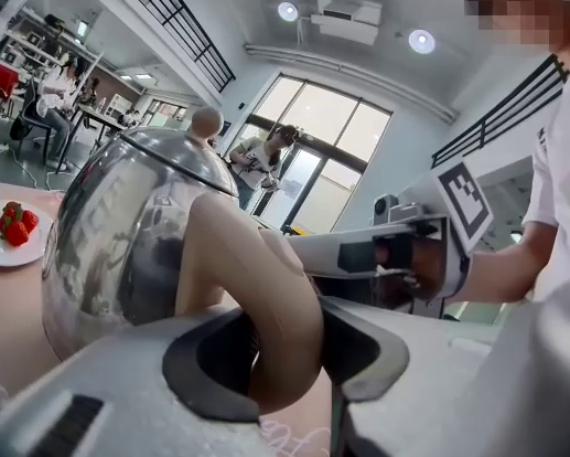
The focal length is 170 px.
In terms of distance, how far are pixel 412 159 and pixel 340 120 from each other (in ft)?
6.389

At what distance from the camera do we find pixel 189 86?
2956mm

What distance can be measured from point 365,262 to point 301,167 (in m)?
3.967

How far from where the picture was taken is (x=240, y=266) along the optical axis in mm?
80

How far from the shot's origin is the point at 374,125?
332.3 centimetres

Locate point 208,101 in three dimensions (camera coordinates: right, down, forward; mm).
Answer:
(-2075, -3430, 3558)

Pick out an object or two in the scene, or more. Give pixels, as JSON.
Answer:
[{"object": "shiny metal kettle", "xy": [124, 236]}]

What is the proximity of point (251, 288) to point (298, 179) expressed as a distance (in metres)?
3.911

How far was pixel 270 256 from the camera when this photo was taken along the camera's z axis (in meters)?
0.083

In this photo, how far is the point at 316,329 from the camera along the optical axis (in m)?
0.081

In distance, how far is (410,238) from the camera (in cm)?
11.4

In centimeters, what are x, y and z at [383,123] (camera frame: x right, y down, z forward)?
(240.7, -254.5, 326.5)

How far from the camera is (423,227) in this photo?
11.2cm

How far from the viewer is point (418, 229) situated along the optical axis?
0.114 meters

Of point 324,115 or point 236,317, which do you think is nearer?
point 236,317

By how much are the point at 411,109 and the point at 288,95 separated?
323.2 cm
